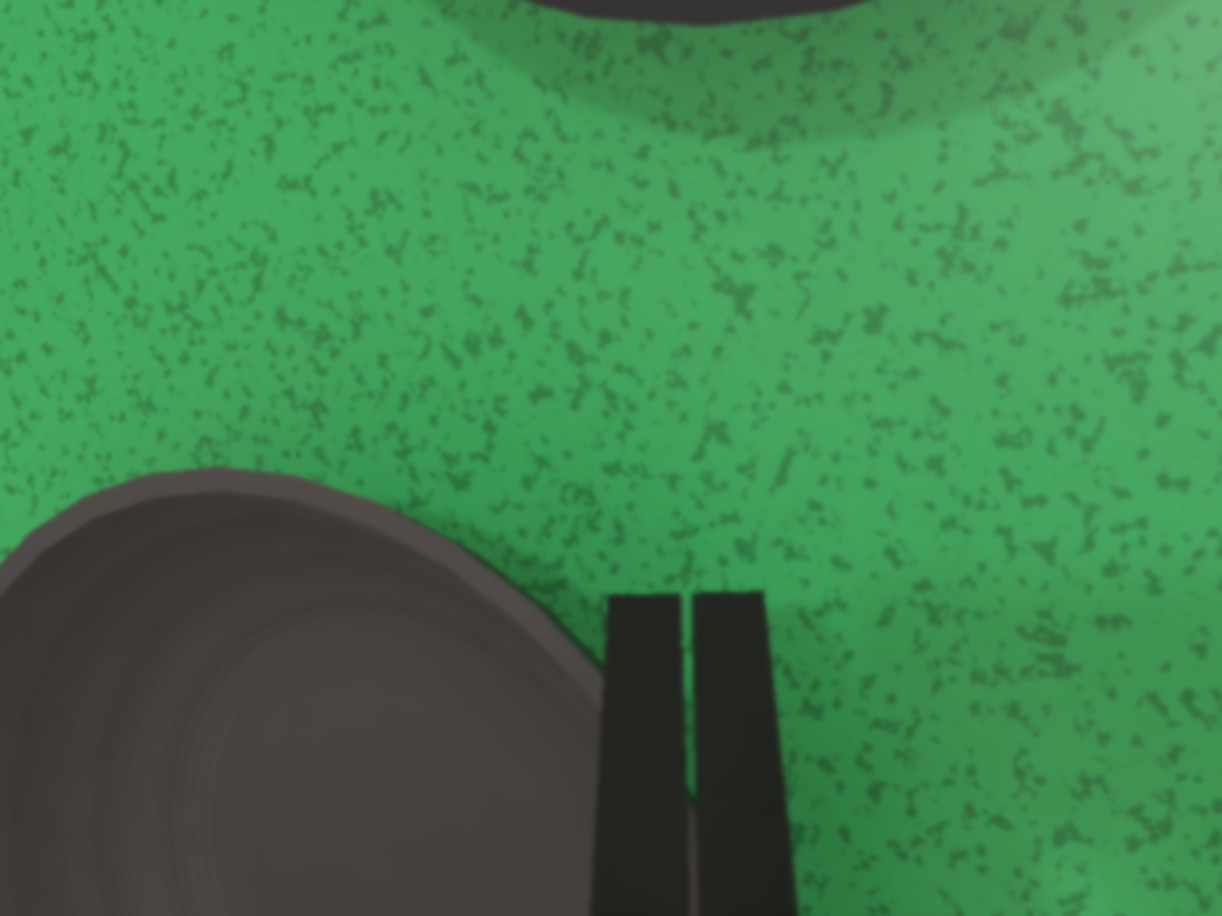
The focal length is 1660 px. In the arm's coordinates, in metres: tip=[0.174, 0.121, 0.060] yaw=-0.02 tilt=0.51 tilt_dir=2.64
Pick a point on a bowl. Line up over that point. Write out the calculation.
Bowl: pixel (256, 730)
Spot straight below the gripper: (802, 575)
Error right in the picture ≈ -0.081 m
Error up in the picture ≈ -0.032 m
Picture right, in the arm's axes = (cos(yaw), sin(yaw)) = (cos(-0.02), sin(-0.02)) = (1.000, -0.020)
Picture up, in the arm's axes = (-sin(yaw), cos(yaw)) = (0.020, 1.000)
Move = error right · picture right + error up · picture up = -0.081 · (1.000, -0.020) + (-0.032) · (0.020, 1.000) = (-0.082, -0.030) m
New position = tip + move = (0.174, 0.121) + (-0.082, -0.030) = (0.092, 0.091) m
Length of the move = √((-0.082)² + (-0.030)²) = 0.087 m
Lined up before moving (within 0.02 m)? 0.087 ≥ 0.02, so no
